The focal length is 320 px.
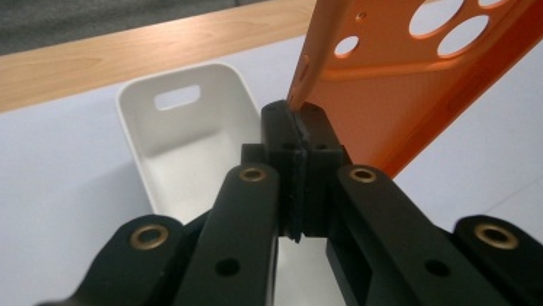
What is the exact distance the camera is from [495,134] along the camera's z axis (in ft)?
1.315

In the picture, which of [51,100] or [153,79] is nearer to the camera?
[153,79]

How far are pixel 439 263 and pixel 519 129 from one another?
0.466m

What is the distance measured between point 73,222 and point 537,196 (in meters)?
0.491

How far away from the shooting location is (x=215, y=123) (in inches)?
12.56

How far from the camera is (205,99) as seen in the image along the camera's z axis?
0.284 metres

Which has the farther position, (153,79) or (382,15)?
(153,79)

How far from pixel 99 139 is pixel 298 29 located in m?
0.304

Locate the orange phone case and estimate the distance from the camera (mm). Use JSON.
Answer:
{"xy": [411, 74], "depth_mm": 130}

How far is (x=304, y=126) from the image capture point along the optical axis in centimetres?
10.1

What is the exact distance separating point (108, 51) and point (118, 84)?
0.238 ft

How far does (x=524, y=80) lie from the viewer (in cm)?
45.9

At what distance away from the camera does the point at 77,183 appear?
28.2cm

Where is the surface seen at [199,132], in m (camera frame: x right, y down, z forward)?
(-0.073, -0.021, 0.319)

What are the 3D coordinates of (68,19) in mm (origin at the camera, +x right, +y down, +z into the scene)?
(-735, -485, 1131)

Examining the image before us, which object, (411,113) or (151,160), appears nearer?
(411,113)

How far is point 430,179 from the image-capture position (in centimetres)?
35.1

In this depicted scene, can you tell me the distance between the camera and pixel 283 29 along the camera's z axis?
45.0 cm
